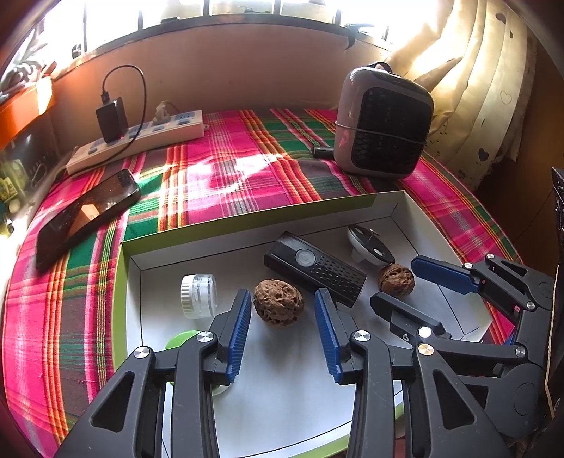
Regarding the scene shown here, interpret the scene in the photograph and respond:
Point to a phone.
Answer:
[88, 215]

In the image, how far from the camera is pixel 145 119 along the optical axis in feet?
1.125

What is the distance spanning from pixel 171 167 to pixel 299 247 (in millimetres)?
196

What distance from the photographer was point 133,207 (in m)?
0.187

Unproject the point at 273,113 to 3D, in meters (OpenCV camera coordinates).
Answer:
(-0.017, -0.251, 0.380)

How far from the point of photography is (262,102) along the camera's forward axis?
0.404 metres

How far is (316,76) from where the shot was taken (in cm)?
37.7

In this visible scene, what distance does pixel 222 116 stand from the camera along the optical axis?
1.161ft

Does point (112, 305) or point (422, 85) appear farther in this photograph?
point (422, 85)

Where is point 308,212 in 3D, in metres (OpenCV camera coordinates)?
(0.020, -0.020, 0.160)

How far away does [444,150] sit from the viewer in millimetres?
499

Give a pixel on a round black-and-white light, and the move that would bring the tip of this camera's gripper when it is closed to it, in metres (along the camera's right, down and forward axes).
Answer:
[368, 247], offset (0.062, -0.029, 0.017)

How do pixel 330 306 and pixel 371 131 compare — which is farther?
pixel 371 131

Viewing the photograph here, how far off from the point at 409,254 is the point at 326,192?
0.345ft

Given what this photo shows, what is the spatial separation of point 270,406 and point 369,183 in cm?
24.6

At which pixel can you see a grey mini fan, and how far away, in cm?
[382,123], 19.0 cm

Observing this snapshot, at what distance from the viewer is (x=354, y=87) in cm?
17.2

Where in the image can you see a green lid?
[182, 339]

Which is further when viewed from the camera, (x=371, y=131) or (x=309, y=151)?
(x=309, y=151)

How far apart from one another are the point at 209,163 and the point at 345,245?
7.14 inches

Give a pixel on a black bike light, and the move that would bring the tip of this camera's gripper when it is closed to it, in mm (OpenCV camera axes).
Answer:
(314, 273), offset (20, -14, 2)

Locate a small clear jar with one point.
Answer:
(197,296)

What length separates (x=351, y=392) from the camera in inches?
4.14
